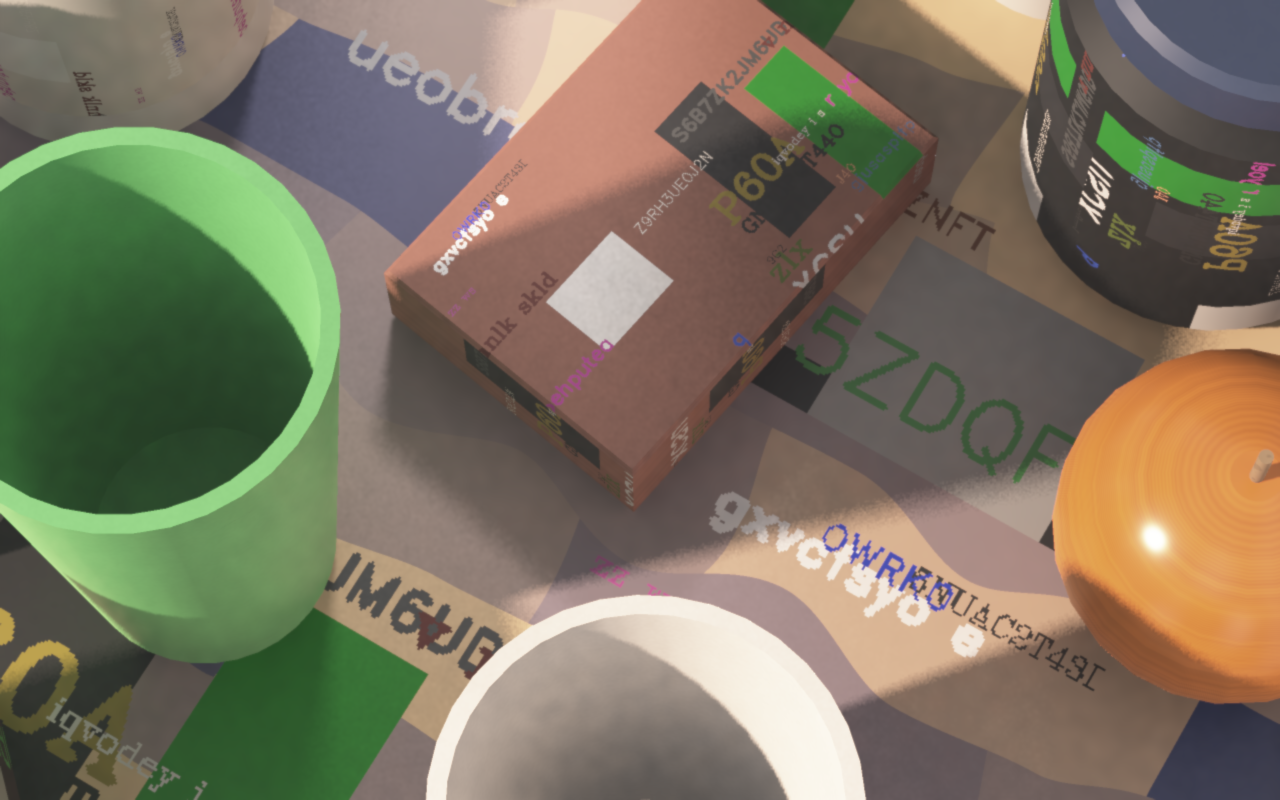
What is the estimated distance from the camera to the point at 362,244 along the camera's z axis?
68.2 centimetres

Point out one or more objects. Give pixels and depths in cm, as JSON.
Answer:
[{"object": "cup", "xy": [169, 387], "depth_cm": 64.9}]

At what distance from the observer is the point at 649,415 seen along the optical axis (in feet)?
2.124

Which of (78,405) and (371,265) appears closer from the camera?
(78,405)

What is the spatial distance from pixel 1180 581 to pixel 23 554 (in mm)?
208

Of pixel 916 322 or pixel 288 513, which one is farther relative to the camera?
pixel 916 322

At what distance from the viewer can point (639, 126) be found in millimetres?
666

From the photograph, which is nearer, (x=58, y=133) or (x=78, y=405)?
(x=78, y=405)

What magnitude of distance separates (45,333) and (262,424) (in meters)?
0.061

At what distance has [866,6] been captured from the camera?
2.289 feet

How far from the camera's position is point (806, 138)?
66.5 cm

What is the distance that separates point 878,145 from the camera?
66.4cm

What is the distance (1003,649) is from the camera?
65.6cm

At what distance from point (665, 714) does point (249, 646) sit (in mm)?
86

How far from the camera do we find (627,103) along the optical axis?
2.188 ft

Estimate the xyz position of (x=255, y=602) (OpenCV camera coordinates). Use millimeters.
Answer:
(-65, 34, 620)

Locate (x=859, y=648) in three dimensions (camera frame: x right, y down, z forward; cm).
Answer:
(3.9, 4.4, 65.6)

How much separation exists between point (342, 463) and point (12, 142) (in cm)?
9.0
